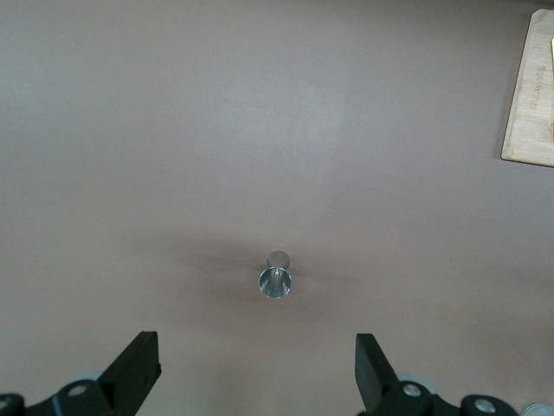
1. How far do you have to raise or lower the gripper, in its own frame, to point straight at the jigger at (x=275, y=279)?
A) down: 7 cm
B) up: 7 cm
A)
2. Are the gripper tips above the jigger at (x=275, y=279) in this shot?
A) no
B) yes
A)
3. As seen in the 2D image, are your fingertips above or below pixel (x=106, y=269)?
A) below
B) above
A)
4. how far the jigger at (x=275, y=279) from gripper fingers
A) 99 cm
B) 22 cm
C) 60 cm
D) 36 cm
D)
